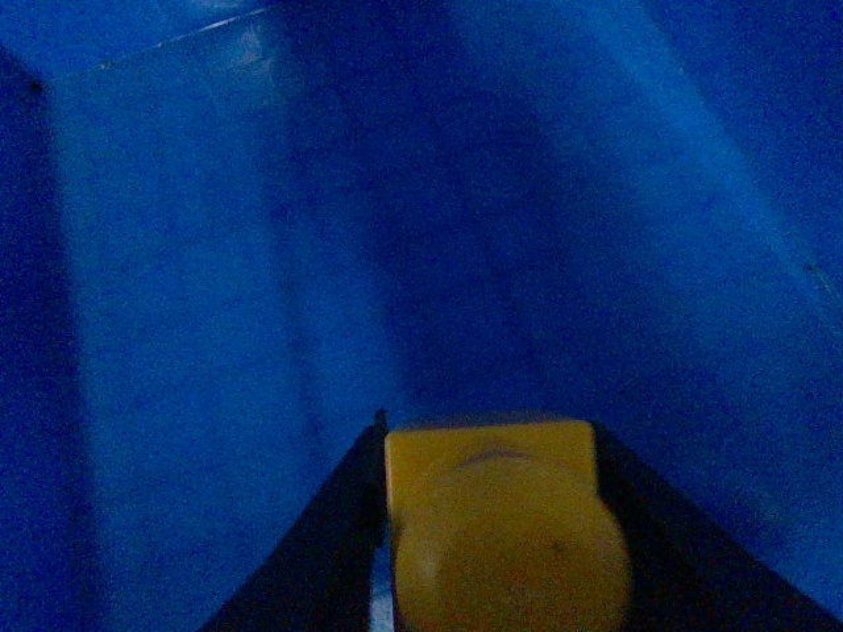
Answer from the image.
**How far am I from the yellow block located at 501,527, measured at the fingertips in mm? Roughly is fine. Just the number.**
31

